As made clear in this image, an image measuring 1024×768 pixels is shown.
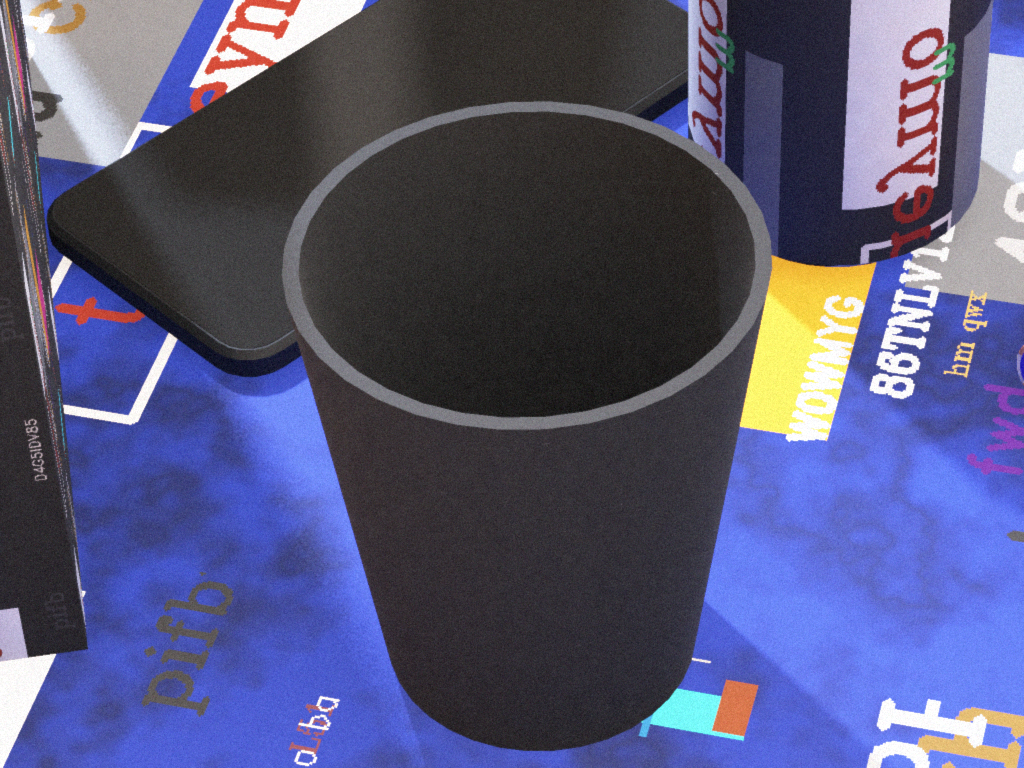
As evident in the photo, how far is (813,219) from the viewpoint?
750mm

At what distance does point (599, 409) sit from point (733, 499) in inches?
5.09

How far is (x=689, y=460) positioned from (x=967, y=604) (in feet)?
0.339

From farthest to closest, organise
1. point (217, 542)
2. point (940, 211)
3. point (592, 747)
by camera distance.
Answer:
point (940, 211) → point (217, 542) → point (592, 747)

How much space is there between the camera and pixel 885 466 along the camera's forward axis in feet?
2.366

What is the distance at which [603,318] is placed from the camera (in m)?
0.675

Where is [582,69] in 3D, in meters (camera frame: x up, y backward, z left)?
(0.074, -0.806, -0.017)

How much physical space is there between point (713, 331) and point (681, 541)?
1.70 inches

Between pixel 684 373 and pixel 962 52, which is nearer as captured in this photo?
pixel 684 373

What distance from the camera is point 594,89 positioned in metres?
0.801

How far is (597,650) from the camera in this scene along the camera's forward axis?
645 mm

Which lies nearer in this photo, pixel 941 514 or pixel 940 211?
pixel 941 514

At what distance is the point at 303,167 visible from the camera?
78.4 centimetres

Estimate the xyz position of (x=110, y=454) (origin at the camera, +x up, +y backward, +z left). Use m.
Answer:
(-0.015, -0.731, 0.085)

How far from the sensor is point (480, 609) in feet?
2.078

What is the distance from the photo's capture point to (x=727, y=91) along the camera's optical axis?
73.9 cm

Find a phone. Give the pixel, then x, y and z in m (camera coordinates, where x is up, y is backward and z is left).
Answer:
[310,111], at (0.063, -0.799, 0.047)
